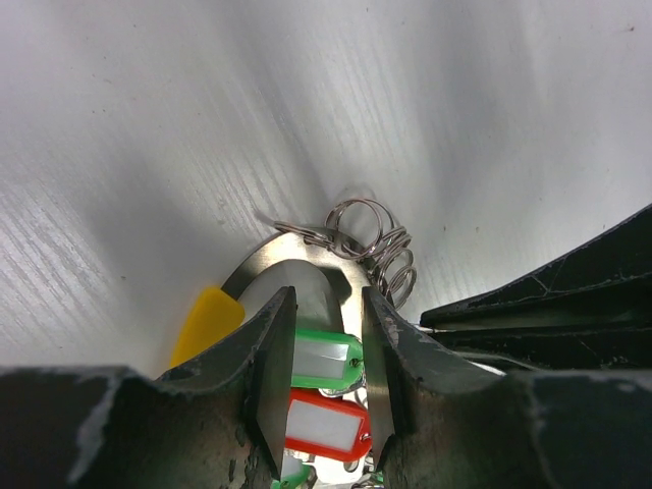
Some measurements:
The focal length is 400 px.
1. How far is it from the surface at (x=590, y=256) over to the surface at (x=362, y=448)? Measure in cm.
11.5 cm.
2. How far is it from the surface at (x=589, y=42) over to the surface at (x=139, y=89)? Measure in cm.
21.2 cm.
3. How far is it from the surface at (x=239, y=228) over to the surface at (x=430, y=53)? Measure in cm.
10.2 cm.
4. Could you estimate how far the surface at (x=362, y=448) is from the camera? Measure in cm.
16.5 cm.
